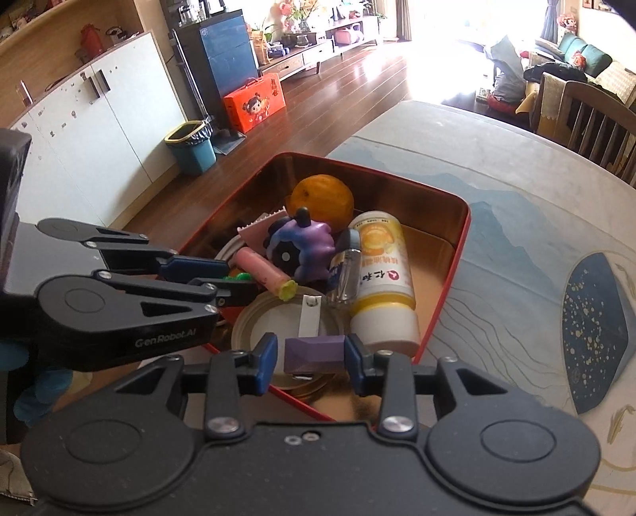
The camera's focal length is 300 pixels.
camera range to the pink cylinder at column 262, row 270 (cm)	20.8
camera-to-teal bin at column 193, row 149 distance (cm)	154.5
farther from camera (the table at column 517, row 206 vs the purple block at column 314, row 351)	table
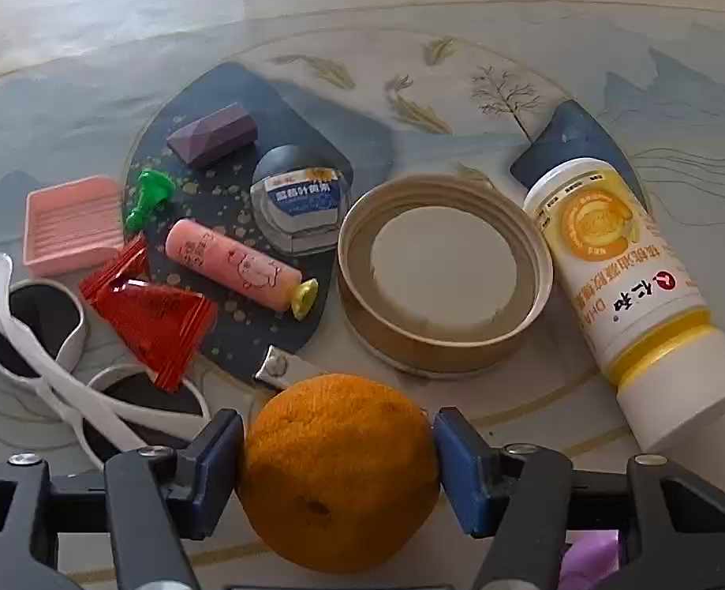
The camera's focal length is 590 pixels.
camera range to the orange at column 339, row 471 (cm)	12.5
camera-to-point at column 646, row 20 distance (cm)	38.2
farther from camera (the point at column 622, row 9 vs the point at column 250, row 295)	point at column 622, row 9
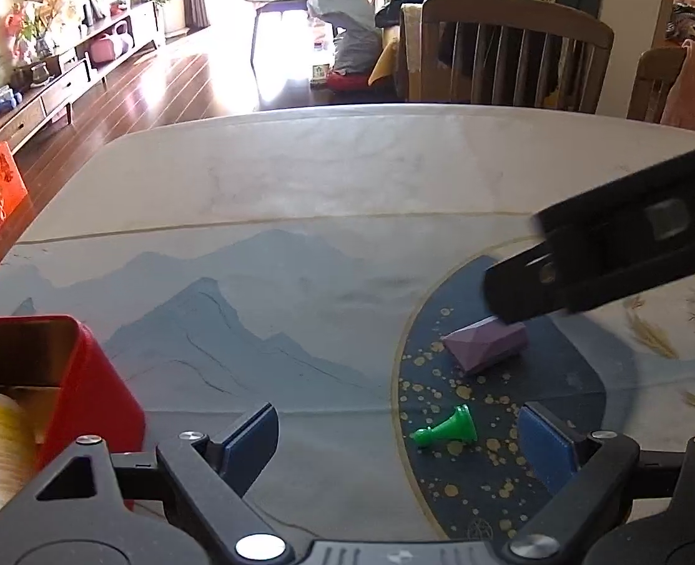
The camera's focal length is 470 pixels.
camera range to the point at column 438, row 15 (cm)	90.4
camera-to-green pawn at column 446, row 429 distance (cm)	18.2
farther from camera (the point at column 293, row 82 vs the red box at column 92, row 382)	point at column 293, row 82
